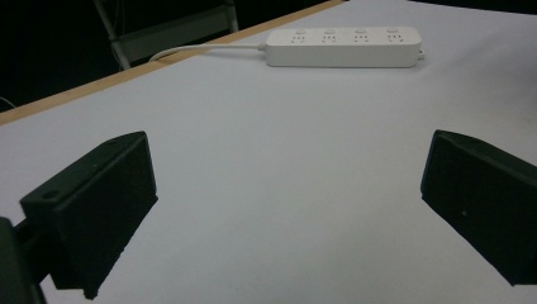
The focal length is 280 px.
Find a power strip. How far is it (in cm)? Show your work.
Location: (347, 47)
Edge pixels: (265, 46), (419, 46)
Size in pixels = 419 - 265 = 154 px
Actual size ≈ 19.5 cm
Depth = focal length × actual size / size in pixels = 280 × 19.5 / 154 = 35.5 cm
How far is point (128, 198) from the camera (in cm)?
7.8
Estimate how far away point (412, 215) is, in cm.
18.8
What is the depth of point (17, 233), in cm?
5.4
